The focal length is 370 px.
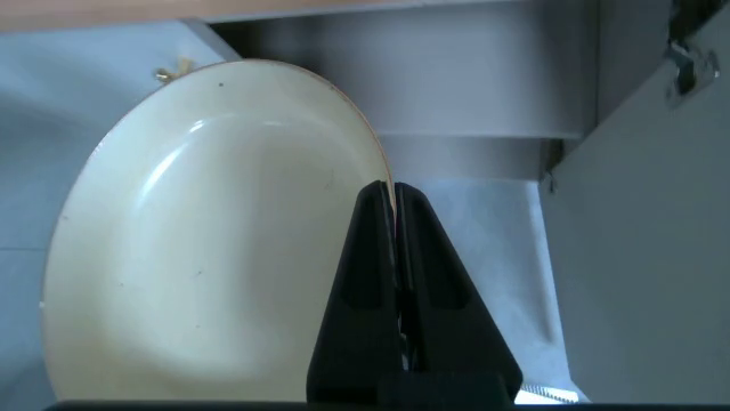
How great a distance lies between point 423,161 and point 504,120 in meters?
0.338

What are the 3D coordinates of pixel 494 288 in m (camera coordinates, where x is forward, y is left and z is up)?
(0.892, -0.320, -0.202)

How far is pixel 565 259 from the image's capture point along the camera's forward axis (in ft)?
2.127

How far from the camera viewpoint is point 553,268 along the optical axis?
727 mm

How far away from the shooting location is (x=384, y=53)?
567 millimetres

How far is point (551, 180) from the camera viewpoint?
2.244 feet

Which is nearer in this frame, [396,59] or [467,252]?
[396,59]

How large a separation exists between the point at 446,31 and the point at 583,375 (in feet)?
1.981

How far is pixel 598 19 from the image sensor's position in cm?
48.3

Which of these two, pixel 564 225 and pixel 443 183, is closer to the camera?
pixel 564 225

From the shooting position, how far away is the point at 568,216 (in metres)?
0.611

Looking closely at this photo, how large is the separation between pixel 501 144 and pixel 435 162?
0.483 feet

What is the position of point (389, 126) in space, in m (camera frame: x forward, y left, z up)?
(0.575, -0.043, 0.121)

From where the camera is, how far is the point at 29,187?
23.58 inches

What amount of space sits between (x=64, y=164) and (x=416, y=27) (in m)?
0.639

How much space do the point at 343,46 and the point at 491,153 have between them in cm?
41.3

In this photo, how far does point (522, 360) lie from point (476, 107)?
2.051ft

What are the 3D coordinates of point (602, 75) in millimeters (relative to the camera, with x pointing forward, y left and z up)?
(471, -310, 165)

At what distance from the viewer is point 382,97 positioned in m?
0.574

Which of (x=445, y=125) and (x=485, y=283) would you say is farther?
(x=485, y=283)

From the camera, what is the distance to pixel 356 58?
57.9 centimetres
